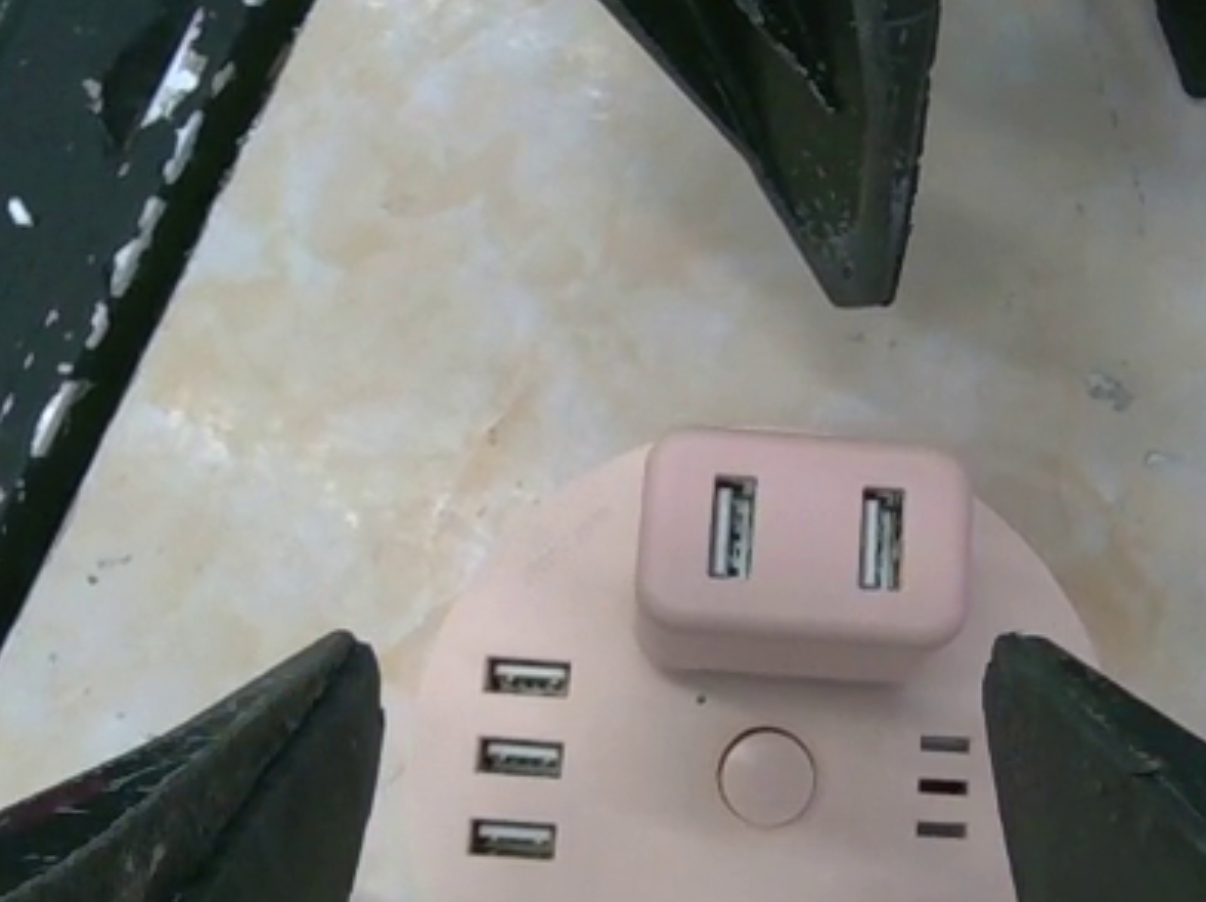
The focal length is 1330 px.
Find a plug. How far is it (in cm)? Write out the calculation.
Location: (802, 544)
Edge pixels: (639, 545), (967, 567)
Apparent size = √((967 − 639)² + (567 − 545)²) = 329 px
Actual size ≈ 3.9 cm
Depth = focal length × actual size / apparent size = 1330 × 3.9 / 329 = 15.8 cm
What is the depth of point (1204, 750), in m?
0.109
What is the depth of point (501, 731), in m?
0.198
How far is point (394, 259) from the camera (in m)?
0.242
